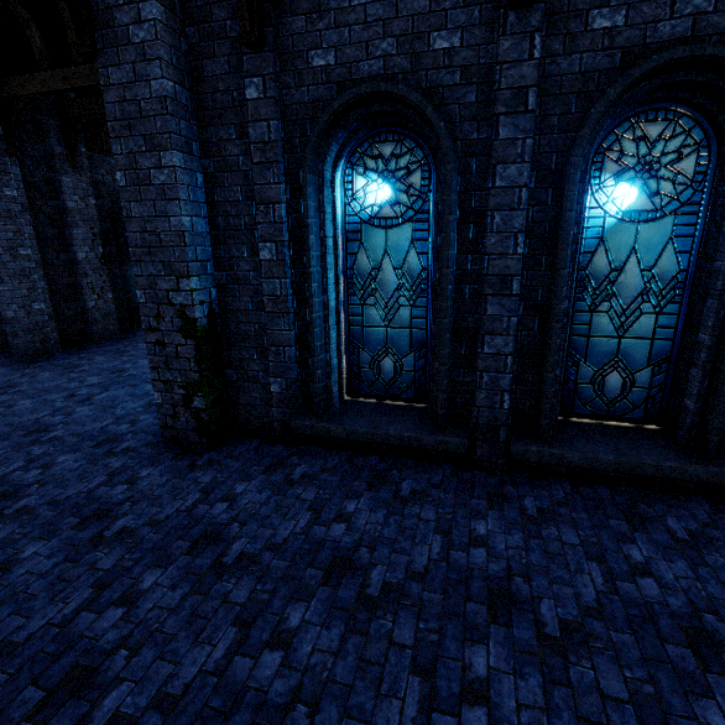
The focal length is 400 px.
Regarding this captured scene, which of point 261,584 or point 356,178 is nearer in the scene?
point 261,584

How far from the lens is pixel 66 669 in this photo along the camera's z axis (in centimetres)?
305

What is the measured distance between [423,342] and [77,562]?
4632mm

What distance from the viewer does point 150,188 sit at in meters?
5.17

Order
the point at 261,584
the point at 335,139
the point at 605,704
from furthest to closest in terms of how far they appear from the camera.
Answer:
the point at 335,139, the point at 261,584, the point at 605,704

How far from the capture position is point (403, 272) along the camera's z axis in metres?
5.42

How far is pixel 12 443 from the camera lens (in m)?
6.53

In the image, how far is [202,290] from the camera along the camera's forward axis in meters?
5.61

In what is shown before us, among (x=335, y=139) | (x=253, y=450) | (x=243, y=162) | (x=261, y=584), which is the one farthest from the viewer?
(x=253, y=450)

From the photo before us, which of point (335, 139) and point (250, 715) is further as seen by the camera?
point (335, 139)

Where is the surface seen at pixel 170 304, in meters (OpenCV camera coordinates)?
(-2.68, -0.81, 5.60)

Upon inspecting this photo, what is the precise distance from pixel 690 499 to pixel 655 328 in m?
2.11

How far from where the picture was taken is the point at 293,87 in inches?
188

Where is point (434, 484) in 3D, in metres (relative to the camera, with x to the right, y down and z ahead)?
(0.95, 1.58, 5.17)

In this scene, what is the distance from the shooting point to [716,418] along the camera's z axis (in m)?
4.23

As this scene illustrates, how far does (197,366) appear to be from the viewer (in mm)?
5766

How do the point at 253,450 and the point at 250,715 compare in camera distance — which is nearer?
the point at 250,715

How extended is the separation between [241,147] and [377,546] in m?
5.14

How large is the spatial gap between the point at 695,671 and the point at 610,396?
2.99 meters

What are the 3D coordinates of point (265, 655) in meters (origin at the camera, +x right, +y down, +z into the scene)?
(-0.74, 2.24, 3.10)

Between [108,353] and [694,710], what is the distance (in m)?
13.6

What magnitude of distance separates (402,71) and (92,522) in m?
6.22

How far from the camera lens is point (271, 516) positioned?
4.65m
